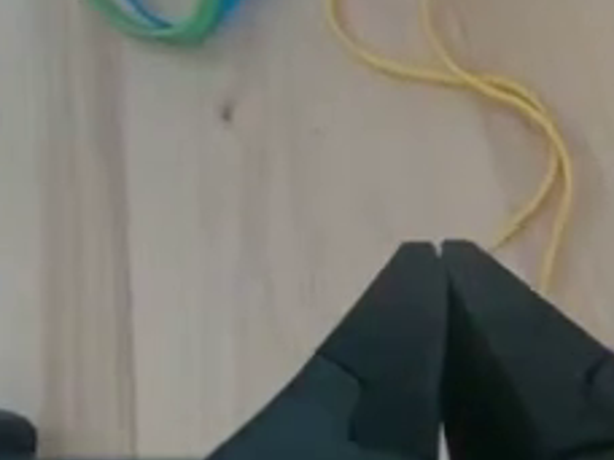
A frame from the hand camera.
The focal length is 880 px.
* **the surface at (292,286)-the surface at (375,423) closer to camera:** the surface at (375,423)
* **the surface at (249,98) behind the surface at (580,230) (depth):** 3.7 cm
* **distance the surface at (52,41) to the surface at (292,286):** 11.0 cm
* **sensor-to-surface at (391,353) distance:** 7.5 cm
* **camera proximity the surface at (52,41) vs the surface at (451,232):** the surface at (451,232)
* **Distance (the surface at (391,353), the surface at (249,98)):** 16.4 cm
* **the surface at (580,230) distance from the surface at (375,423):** 14.3 cm
